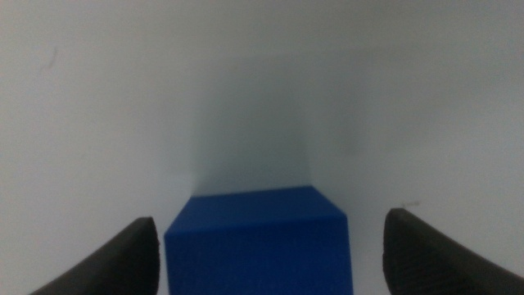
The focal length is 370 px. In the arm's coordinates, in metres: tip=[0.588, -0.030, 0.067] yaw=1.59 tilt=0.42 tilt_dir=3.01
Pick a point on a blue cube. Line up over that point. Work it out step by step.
Blue cube: pixel (259, 242)
Going straight down, the gripper lands at: (277, 238)
Error right in the picture: about -0.007 m
Error up in the picture: about 0.002 m
Picture right, in the arm's axes = (cos(yaw), sin(yaw)) = (cos(1.59), sin(1.59)) = (-0.019, 1.000)
Picture up, in the arm's axes = (-sin(yaw), cos(yaw)) = (-1.000, -0.019)
Move = error right * picture right + error up * picture up = -0.007 * (-0.019, 1.000) + 0.002 * (-1.000, -0.019) = (-0.002, -0.007) m
New position = tip + move = (0.588, -0.030) + (-0.002, -0.007) = (0.586, -0.037) m
Length of the move = sqrt((-0.002)^2 + (-0.007)^2) = 0.007 m
Lined up to begin with (within 0.02 m)? 0.007 < 0.02, so yes
